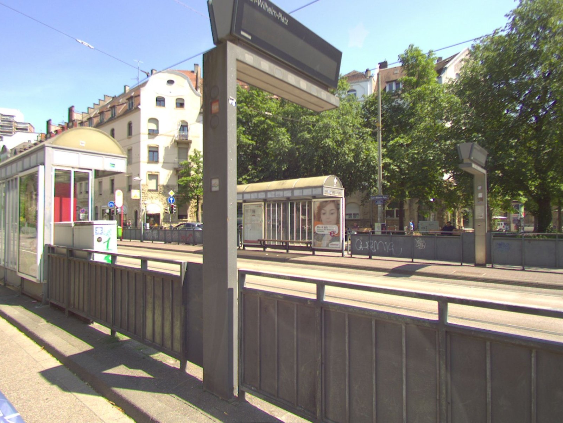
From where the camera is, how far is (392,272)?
985cm

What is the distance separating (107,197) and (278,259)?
43.2 metres

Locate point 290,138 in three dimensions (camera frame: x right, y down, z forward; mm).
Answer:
(641, -5449, 27003)

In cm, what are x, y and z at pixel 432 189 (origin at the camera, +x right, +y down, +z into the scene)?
(1029, -149, 2452)

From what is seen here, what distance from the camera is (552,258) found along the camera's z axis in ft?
30.5

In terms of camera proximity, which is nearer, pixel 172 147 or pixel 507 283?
pixel 507 283

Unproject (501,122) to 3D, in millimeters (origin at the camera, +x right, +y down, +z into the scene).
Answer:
(11150, -4366, 18454)

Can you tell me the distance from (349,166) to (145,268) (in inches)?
586

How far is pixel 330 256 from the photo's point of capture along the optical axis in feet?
43.7

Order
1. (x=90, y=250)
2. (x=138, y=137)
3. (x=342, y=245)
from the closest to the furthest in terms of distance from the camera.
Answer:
(x=90, y=250), (x=342, y=245), (x=138, y=137)

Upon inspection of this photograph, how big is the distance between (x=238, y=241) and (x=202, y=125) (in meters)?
14.0

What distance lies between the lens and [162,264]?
1209 centimetres

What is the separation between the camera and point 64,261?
4935 mm

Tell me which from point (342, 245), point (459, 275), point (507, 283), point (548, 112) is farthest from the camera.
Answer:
point (548, 112)

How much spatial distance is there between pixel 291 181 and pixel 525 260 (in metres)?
19.7

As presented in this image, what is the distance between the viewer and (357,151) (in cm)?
2219

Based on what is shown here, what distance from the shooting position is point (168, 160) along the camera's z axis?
1720 inches

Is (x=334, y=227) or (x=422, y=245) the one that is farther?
(x=334, y=227)

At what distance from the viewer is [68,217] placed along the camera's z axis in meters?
5.95

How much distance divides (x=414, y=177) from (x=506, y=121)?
7566mm

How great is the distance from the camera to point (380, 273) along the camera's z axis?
9.88 m

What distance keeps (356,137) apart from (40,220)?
23546 millimetres
